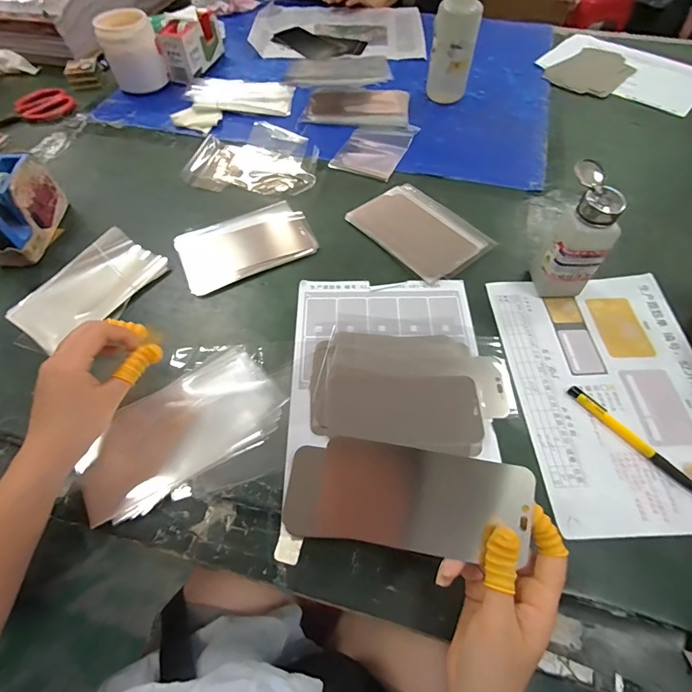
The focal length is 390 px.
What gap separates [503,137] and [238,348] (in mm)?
571

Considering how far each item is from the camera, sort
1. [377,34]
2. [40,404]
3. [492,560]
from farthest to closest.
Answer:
[377,34] → [40,404] → [492,560]

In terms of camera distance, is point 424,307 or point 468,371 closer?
point 468,371

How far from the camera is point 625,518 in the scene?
353 millimetres

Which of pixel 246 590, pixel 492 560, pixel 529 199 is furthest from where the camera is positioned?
pixel 529 199

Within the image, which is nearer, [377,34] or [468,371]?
[468,371]

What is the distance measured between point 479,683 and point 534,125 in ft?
2.561

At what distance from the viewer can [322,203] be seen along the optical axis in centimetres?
57.1

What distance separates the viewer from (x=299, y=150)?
2.113 ft

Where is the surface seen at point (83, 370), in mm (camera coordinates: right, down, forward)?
(-221, 21, 330)

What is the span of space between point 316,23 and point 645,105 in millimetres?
704

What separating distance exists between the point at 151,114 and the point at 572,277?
0.749 meters

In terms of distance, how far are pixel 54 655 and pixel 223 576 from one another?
2.429 ft

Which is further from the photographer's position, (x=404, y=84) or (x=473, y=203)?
(x=404, y=84)

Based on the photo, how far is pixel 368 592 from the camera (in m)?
0.338

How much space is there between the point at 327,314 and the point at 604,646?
398 millimetres

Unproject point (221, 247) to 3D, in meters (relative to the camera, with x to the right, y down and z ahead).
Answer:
(-0.164, -0.130, 0.514)

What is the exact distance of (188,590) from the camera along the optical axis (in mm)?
510

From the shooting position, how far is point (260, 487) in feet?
1.219

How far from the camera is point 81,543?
3.444 ft

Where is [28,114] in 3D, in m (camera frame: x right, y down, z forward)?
(-0.583, -0.425, 0.718)

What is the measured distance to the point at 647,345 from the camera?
0.448 m

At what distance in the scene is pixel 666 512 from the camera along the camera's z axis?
1.167 ft
